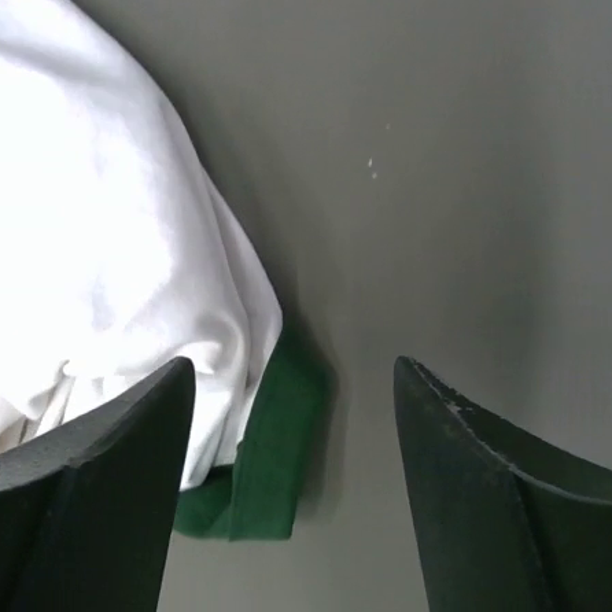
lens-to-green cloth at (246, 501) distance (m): 0.203
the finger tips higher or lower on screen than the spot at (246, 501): higher
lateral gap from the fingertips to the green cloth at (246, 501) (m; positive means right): -0.019
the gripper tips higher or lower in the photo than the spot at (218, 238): lower
